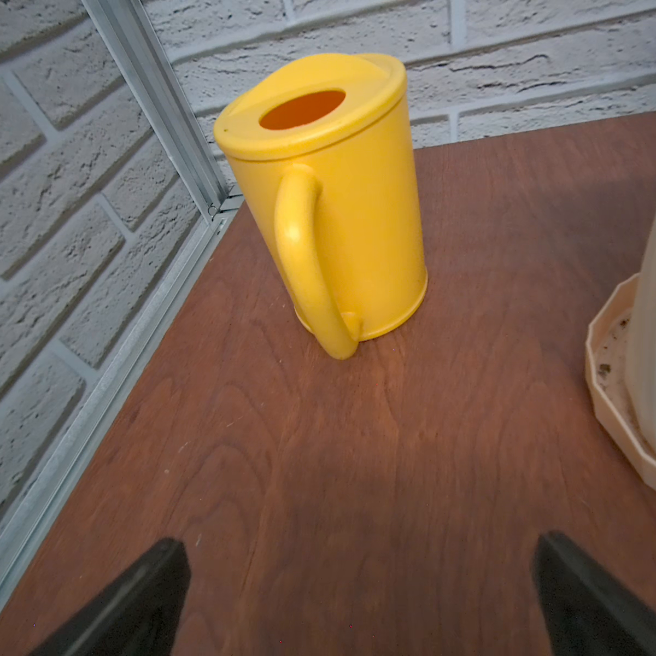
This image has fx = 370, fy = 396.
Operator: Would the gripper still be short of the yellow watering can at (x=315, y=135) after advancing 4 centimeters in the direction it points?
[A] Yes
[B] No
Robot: [A]
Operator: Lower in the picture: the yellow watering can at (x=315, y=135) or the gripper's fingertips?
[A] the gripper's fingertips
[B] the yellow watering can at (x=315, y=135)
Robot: [A]
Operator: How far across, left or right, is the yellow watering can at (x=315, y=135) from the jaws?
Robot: Left: 2.0 centimeters
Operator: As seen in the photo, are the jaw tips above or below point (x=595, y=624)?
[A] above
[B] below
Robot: [A]
